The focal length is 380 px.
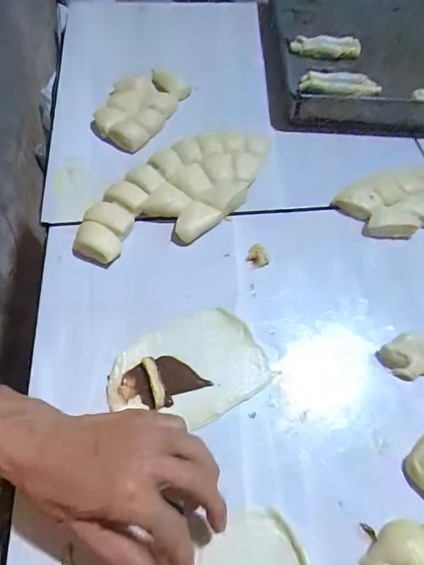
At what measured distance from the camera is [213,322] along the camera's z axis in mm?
379

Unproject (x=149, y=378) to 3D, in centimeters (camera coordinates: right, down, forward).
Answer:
(-5.7, 8.8, 34.6)

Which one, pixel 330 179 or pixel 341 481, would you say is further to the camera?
pixel 330 179

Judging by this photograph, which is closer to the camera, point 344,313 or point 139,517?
point 139,517

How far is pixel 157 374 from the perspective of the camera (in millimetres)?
349

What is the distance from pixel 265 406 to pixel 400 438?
0.393 feet

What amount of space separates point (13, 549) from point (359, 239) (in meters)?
0.432

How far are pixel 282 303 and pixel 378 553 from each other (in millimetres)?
218

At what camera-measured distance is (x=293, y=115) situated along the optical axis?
51.4 cm

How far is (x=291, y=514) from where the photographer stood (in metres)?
0.300

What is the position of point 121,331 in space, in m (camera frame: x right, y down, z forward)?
(-0.117, 0.063, 0.488)

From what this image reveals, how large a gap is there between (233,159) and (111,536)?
1.280ft

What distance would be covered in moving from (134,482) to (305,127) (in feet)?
1.551

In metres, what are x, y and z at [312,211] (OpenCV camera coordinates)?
(0.120, -0.085, 0.452)

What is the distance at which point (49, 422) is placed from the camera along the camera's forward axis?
0.266 metres

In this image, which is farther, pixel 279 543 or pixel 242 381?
pixel 242 381

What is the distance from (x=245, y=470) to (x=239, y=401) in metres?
0.056

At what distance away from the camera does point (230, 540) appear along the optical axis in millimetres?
290

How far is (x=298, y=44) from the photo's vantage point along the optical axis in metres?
0.592

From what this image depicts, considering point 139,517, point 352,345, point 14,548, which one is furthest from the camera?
point 352,345

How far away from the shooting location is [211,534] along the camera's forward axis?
291 mm

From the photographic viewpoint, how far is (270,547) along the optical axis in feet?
0.938

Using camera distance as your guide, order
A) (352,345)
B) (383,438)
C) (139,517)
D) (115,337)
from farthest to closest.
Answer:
(115,337) > (352,345) > (383,438) > (139,517)
